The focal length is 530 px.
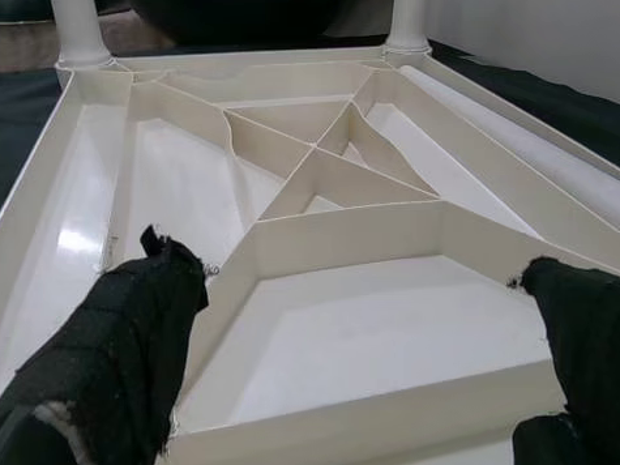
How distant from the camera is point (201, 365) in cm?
19.0

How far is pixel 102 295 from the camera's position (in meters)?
0.08

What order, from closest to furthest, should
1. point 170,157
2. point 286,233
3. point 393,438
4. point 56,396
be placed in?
1. point 56,396
2. point 393,438
3. point 286,233
4. point 170,157

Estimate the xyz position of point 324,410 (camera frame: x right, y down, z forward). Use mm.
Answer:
(4, 47, 143)

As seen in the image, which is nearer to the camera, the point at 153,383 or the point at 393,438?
the point at 153,383

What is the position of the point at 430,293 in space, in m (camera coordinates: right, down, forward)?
(0.052, 0.026, 0.230)

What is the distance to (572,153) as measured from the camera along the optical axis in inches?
12.20

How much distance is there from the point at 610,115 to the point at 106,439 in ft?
1.67

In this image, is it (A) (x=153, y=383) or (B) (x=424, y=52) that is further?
(B) (x=424, y=52)

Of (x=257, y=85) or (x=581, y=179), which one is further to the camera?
(x=257, y=85)

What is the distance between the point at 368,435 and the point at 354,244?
104 mm

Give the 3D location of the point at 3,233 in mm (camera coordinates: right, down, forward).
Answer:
(-136, 0, 239)

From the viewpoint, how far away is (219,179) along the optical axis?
31.7cm

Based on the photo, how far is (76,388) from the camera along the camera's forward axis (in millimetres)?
62

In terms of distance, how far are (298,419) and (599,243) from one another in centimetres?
16.9

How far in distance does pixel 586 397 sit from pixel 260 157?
0.899ft

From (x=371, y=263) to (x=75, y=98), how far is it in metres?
0.30

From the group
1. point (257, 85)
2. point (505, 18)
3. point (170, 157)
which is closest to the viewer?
point (170, 157)

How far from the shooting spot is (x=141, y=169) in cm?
33.1

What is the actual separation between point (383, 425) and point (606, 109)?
44.6cm

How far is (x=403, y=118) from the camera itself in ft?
1.41

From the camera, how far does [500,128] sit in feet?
1.16

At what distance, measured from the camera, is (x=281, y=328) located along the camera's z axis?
20.9 centimetres
